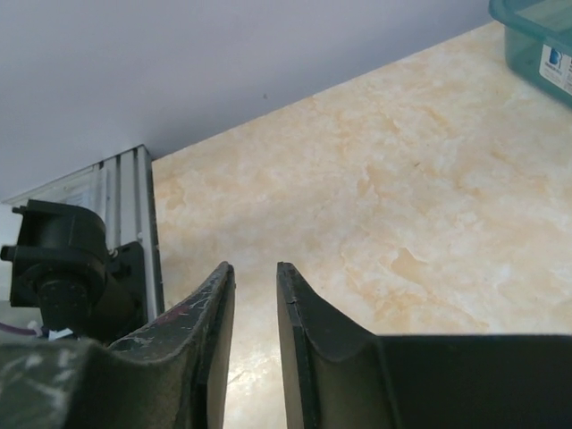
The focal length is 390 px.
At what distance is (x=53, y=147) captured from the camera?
0.571m

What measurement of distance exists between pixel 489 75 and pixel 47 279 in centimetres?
55.3

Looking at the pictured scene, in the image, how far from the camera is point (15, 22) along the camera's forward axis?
0.453 meters

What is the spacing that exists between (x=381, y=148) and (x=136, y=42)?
0.353m

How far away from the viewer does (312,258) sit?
39.8 centimetres

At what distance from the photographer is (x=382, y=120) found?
508mm

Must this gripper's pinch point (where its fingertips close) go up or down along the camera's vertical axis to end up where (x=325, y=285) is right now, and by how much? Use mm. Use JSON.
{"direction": "down", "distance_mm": 47}

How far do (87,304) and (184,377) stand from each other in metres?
0.299

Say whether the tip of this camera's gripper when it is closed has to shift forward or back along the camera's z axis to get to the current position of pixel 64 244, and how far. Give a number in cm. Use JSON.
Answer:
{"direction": "forward", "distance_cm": 15.3}

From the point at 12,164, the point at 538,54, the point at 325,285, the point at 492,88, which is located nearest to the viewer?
the point at 325,285

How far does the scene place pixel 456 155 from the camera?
439mm

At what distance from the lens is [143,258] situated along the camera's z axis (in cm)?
45.2

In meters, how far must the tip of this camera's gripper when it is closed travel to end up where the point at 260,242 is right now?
0.281

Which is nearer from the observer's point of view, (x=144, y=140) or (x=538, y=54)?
(x=538, y=54)

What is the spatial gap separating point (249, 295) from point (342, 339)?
321 mm

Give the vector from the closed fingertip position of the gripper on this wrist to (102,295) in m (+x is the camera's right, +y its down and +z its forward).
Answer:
(-0.152, 0.050, 0.184)

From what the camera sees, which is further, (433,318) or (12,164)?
(12,164)

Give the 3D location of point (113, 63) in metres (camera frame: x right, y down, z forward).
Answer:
(-0.238, -0.207, 0.519)

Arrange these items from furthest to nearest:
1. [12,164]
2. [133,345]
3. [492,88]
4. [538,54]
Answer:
[12,164]
[492,88]
[538,54]
[133,345]

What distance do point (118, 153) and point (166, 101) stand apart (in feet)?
0.394

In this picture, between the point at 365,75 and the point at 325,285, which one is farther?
the point at 365,75

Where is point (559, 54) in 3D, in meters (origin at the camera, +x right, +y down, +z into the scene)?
(0.280, -0.164, 0.407)

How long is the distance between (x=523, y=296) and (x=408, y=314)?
9.2 centimetres

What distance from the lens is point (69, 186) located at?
1.934 ft

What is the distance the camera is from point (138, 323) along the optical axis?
0.388 meters

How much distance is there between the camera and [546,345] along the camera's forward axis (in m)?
0.034

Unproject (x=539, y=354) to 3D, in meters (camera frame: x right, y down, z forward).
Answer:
(0.022, 0.012, 0.034)
